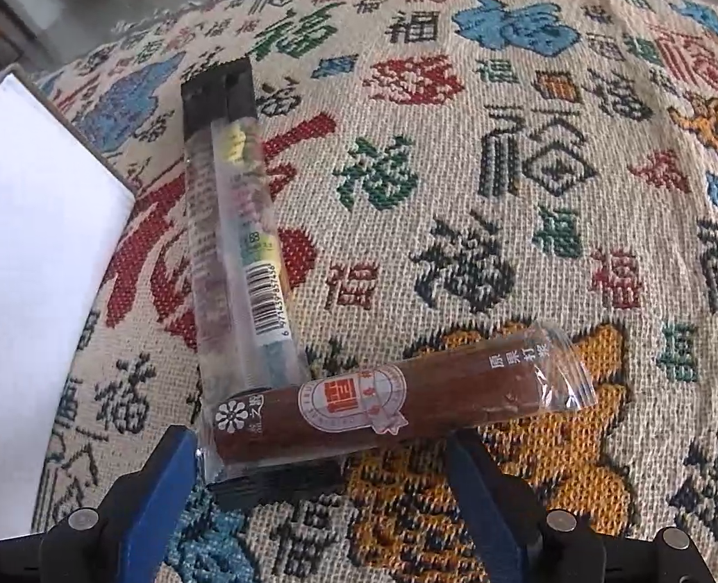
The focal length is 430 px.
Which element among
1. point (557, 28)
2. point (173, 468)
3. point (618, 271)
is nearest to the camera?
point (173, 468)

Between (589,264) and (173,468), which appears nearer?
(173,468)

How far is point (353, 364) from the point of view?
0.450ft

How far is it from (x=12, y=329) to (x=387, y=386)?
14.8cm

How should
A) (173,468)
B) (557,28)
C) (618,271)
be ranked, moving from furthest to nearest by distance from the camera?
(557,28), (618,271), (173,468)

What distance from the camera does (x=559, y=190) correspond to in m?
0.15

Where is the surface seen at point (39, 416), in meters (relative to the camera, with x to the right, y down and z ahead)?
(-0.139, 0.053, 0.144)

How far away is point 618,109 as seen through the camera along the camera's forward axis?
160mm

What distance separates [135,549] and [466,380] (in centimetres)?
8.8

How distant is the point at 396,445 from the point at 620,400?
72 mm

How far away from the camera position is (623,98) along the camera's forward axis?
16.2 centimetres

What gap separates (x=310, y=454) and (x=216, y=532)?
5.0 centimetres

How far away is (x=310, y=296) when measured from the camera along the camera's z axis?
0.15m

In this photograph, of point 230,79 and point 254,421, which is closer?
point 254,421

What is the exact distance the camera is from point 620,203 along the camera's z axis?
0.14 meters

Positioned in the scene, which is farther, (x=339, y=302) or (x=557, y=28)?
(x=557, y=28)

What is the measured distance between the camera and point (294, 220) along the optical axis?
6.62 inches

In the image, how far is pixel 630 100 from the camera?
0.16 m

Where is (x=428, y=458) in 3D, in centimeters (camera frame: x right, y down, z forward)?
(2.1, 4.9, 12.0)

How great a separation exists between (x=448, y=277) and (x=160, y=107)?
216 mm

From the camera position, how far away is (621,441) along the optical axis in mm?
107

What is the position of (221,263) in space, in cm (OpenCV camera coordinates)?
(-4.9, -1.1, 14.9)

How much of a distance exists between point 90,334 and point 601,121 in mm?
252
